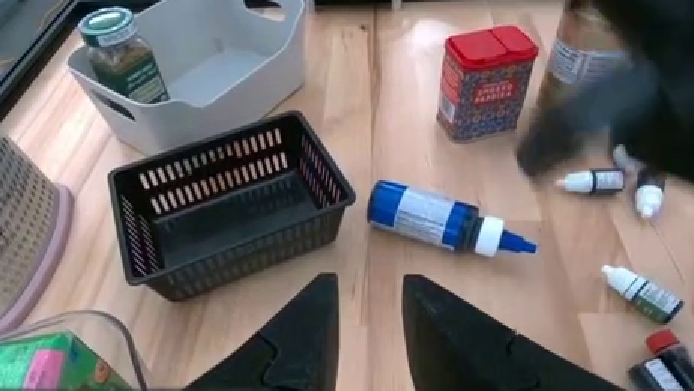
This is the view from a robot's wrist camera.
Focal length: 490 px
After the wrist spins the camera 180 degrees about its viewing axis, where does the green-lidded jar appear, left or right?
right
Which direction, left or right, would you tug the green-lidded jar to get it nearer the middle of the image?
right
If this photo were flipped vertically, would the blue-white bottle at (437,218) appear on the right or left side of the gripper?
right
